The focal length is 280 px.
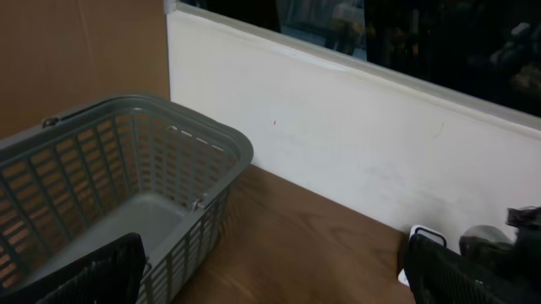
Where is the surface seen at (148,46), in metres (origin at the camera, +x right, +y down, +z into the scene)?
(-0.298, -0.253, 0.652)

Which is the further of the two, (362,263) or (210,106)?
(210,106)

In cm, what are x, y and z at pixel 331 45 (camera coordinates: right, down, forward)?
(13.0, -23.7, 60.2)

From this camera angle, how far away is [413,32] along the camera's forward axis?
529 mm

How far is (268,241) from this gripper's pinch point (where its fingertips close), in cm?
57.1

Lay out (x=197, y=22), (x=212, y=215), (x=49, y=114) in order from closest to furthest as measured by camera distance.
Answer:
(x=212, y=215), (x=49, y=114), (x=197, y=22)

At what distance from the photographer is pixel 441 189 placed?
24.81 inches

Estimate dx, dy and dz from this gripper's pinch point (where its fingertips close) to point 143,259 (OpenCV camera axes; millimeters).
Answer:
(-45, 5, 2)

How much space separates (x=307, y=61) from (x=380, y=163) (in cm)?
29.8

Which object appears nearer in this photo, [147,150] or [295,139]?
[147,150]

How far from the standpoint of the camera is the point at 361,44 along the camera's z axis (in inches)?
22.76

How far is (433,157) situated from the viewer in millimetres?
601

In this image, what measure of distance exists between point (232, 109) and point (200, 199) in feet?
1.438

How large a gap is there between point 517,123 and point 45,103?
87.0cm

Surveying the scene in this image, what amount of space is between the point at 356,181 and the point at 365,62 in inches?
11.65

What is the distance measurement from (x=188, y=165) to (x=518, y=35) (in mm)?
643

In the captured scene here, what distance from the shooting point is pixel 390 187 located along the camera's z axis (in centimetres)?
68.3

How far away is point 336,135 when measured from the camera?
2.195 feet

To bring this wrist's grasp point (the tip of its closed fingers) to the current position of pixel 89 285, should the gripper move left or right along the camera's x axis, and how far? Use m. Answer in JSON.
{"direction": "left", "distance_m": 0.046}

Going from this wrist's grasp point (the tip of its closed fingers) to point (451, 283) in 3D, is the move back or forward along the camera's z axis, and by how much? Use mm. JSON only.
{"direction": "back", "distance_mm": 26}

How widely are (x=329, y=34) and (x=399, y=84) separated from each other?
18.3cm

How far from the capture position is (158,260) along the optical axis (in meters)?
0.292

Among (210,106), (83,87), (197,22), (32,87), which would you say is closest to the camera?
(32,87)

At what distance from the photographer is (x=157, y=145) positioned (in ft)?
1.847

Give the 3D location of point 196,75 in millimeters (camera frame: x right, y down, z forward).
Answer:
(-207, -209, 744)

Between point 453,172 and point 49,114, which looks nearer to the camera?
point 49,114

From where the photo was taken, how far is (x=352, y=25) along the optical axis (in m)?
0.566
